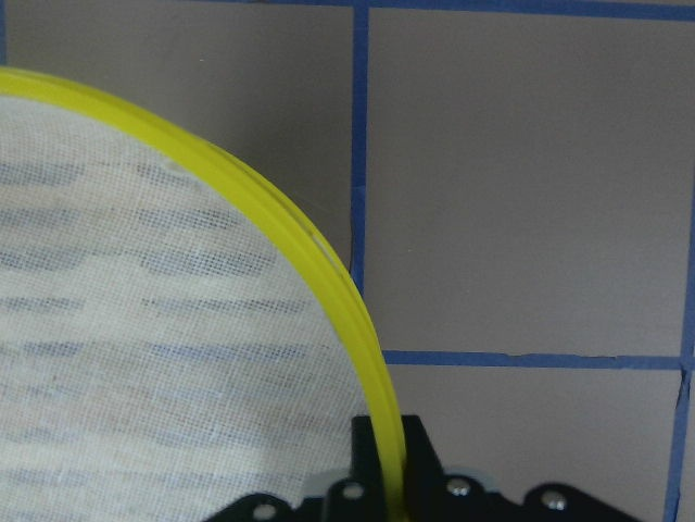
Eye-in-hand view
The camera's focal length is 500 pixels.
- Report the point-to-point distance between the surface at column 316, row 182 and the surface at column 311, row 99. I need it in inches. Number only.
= 2.1
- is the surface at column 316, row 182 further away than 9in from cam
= yep
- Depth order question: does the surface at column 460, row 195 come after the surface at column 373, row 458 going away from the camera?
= yep
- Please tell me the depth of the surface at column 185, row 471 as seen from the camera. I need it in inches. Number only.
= 6.9
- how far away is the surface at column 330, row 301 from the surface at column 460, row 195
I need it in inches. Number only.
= 9.1
